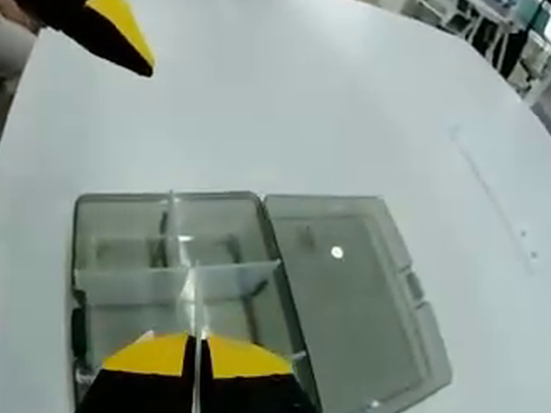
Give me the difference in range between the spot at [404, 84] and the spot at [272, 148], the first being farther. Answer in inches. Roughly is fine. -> About 8 inches further away.
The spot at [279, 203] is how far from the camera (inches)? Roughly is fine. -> Around 10 inches.
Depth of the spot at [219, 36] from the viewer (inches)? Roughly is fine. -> Its depth is about 17 inches.
